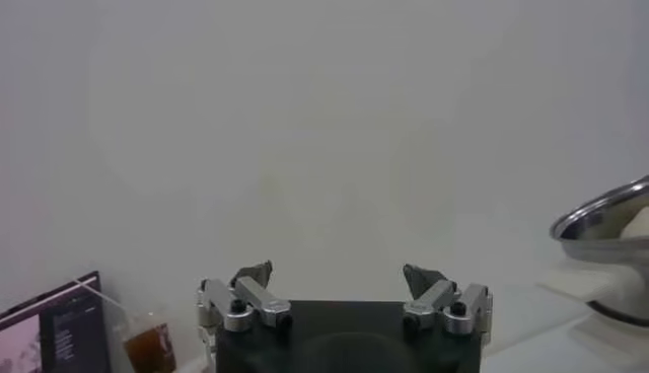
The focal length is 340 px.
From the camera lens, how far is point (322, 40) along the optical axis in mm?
677

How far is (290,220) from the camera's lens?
26.60 inches

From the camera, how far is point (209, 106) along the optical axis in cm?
70.4

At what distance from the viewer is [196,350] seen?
69.3cm

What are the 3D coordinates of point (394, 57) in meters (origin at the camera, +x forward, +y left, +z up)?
(0.660, -0.139, 0.266)

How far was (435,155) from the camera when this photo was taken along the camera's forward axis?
64.4 centimetres

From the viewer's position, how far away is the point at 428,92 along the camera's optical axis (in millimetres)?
650

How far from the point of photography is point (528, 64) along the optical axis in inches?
24.89

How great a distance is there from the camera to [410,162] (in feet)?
2.130

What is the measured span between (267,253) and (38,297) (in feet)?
1.799

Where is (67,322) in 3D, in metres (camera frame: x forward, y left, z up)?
(0.717, 0.557, -0.283)

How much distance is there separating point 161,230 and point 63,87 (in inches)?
15.78

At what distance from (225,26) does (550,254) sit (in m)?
0.781

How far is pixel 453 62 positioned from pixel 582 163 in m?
0.304

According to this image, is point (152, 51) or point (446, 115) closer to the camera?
point (446, 115)

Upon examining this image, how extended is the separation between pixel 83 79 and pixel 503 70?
89.0 cm

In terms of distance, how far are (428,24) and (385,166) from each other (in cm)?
29.2

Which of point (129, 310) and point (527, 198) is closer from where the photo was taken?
point (527, 198)

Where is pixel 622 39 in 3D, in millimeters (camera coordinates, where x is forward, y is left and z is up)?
(622, -557, 286)

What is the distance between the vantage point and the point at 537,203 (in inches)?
24.32

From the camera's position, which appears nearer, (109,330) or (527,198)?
(527,198)
